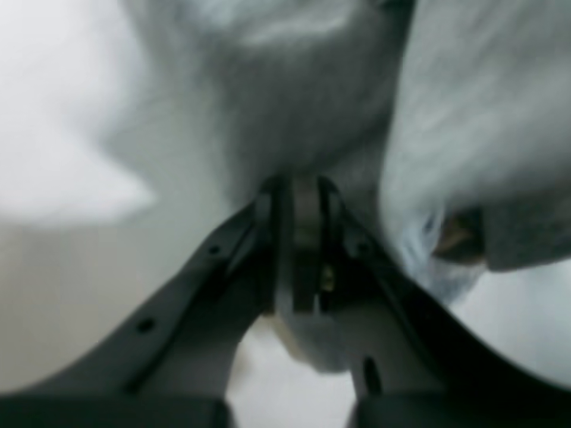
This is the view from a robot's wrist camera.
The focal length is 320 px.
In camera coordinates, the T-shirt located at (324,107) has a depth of 123 mm.
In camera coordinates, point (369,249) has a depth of 84 mm.
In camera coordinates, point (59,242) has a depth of 101 mm.
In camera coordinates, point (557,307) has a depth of 176 mm.
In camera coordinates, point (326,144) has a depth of 125 mm.
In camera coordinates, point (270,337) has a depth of 123 mm.
